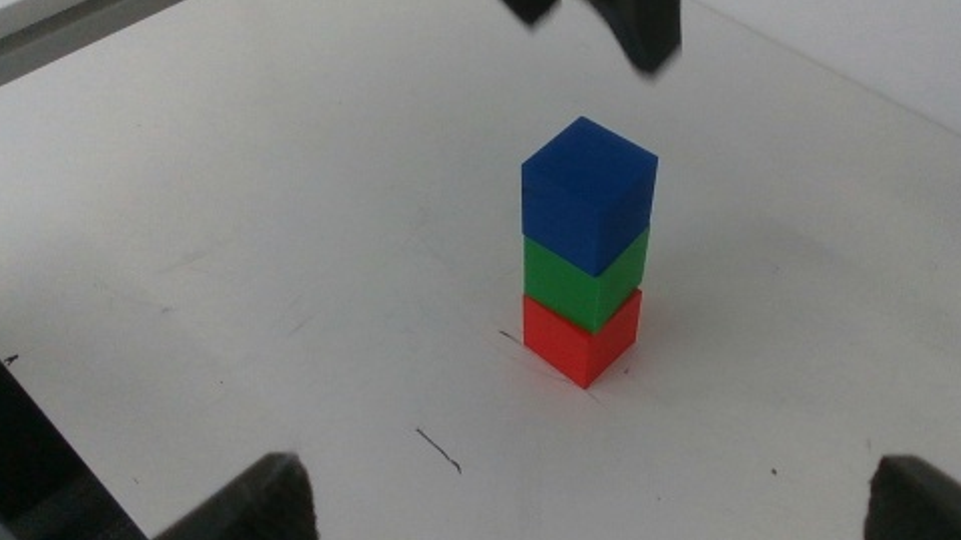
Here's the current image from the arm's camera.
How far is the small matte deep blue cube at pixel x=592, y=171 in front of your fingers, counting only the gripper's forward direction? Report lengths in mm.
341 mm

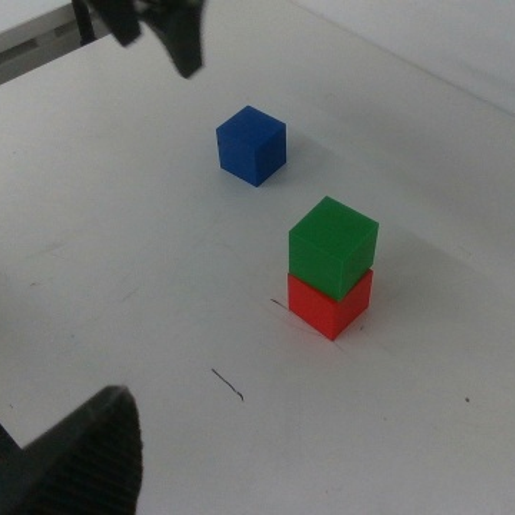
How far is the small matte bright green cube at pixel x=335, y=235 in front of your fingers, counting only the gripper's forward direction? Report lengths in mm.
362 mm

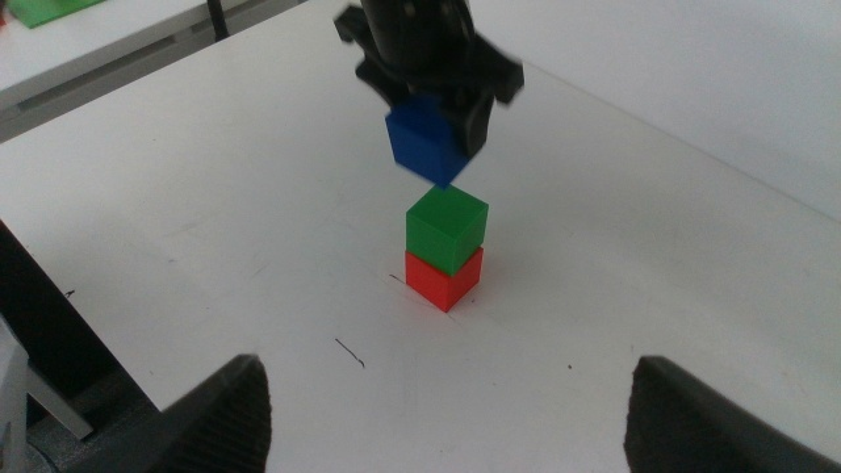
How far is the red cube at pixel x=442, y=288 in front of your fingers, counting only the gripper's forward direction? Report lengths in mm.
378 mm

